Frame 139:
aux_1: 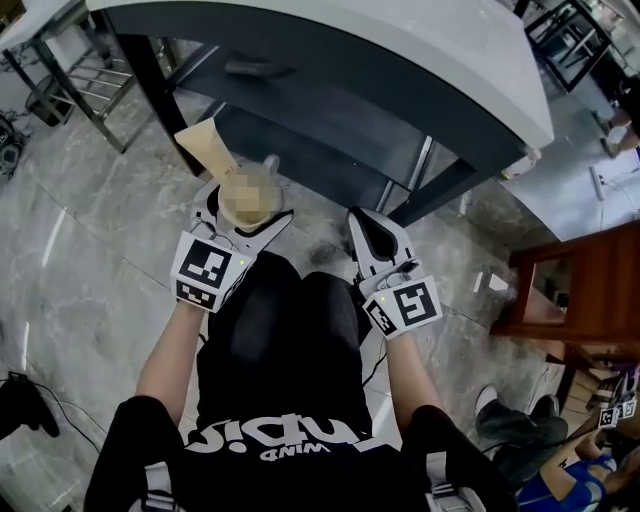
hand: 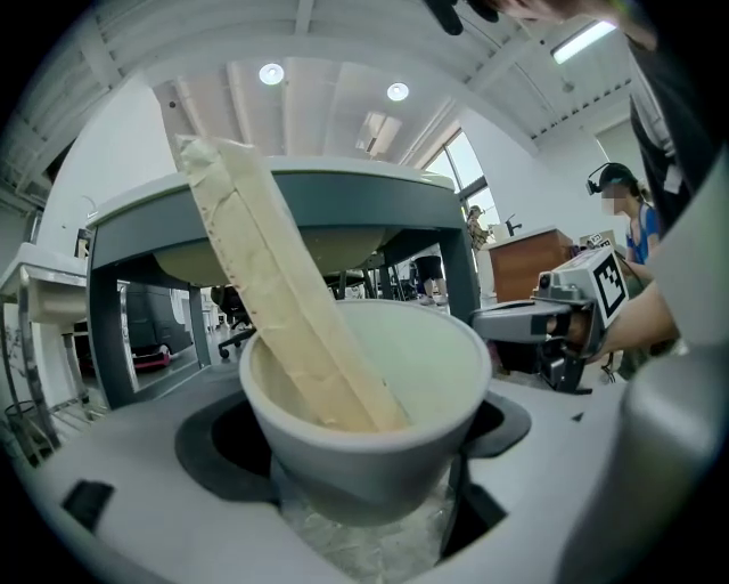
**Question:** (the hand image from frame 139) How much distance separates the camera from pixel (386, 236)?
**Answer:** 0.51 metres

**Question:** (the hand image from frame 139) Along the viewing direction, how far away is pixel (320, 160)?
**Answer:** 0.21 metres

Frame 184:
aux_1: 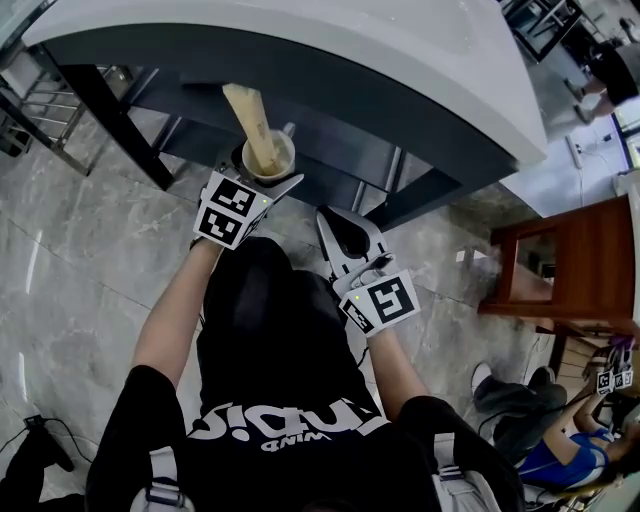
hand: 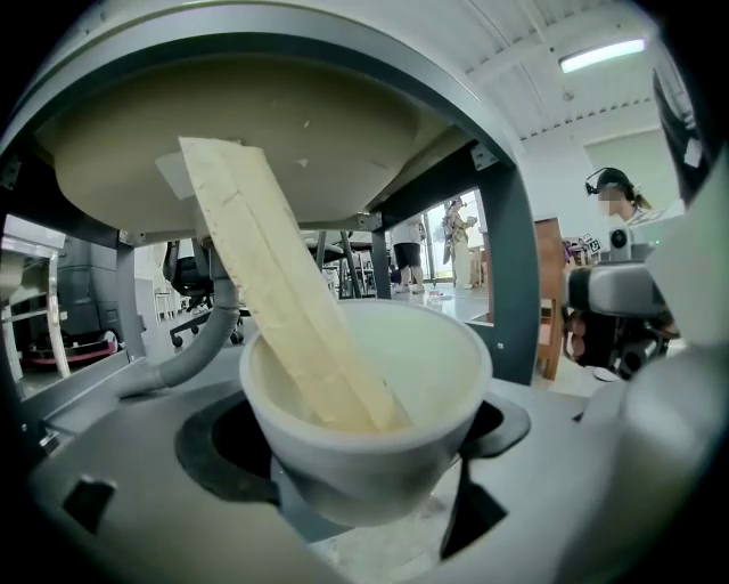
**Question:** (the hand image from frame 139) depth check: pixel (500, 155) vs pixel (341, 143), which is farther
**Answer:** Pixel (341, 143)

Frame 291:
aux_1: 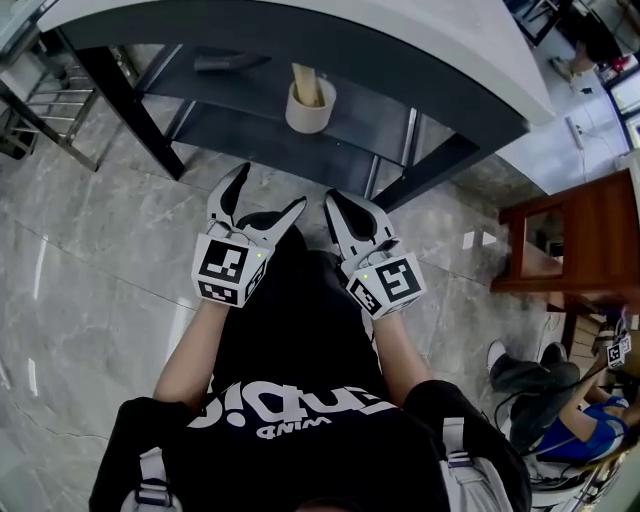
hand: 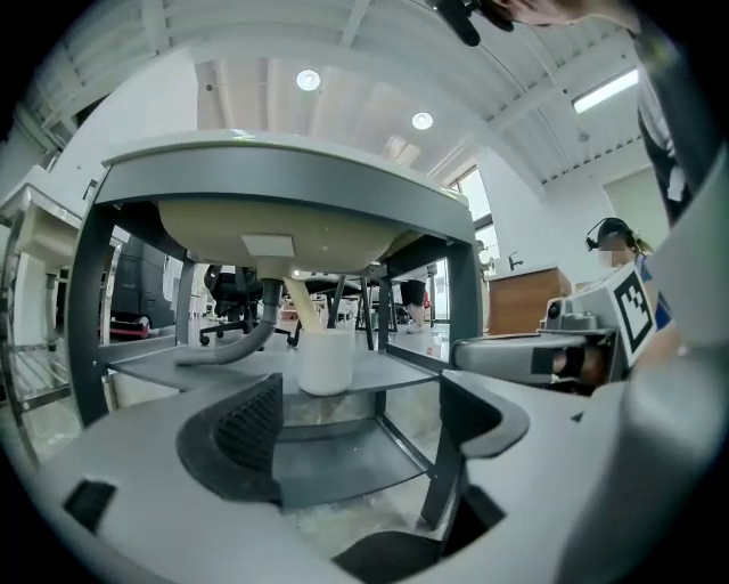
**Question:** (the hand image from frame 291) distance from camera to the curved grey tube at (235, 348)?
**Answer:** 0.28 metres

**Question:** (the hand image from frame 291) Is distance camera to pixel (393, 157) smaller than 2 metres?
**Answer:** No

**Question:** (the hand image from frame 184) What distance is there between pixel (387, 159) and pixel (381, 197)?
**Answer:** 0.26 metres

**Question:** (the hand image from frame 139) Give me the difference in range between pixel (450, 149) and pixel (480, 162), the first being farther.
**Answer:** 0.91 metres

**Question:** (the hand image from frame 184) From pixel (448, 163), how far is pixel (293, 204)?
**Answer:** 0.27 metres

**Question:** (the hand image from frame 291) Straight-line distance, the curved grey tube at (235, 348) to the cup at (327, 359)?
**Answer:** 0.20 metres

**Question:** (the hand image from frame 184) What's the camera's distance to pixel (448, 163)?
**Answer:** 0.24 metres

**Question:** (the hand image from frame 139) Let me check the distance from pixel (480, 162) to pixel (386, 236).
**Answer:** 4.41 metres

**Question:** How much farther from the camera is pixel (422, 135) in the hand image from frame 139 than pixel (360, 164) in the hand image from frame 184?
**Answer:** 3.61 metres

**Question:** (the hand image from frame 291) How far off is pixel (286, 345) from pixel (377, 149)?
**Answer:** 6.20 metres

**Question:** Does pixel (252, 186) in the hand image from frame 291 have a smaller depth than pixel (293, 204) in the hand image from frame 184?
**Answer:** Yes

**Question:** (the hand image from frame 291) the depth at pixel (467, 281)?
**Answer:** 0.29 metres

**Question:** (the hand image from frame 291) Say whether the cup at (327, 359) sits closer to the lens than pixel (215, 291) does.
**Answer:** Yes

